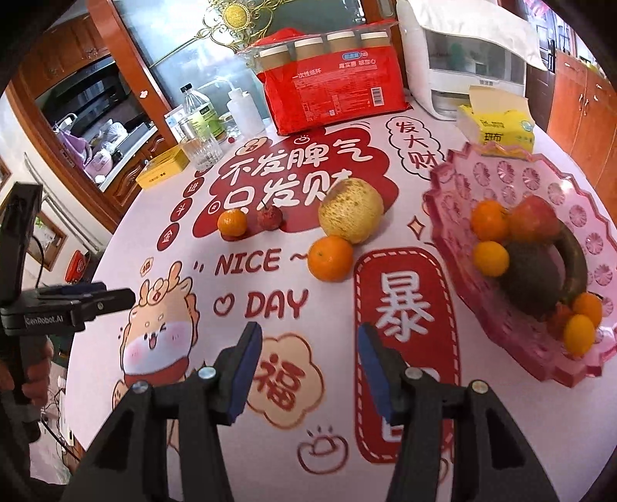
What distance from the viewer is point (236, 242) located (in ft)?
1.016

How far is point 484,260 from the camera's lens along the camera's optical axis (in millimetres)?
161

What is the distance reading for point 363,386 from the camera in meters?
0.179

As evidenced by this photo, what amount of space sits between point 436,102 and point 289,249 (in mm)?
401

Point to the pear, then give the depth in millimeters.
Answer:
[351, 209], 215 millimeters

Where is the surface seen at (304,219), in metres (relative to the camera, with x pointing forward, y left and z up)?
(0.297, 0.006, 0.059)

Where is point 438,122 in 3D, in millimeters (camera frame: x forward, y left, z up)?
(354, -258, 286)

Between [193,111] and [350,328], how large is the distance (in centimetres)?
61.7

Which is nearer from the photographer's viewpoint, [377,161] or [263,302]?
[263,302]

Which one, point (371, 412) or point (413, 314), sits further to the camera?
point (413, 314)

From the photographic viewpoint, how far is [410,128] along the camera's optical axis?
359 mm

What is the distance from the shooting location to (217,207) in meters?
0.371

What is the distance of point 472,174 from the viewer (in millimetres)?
205

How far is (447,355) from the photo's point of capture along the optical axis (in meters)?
0.170

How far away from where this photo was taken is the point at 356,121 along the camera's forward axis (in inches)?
16.37

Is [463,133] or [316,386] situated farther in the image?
[463,133]

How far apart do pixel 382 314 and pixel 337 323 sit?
4.3cm

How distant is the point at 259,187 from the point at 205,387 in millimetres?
344
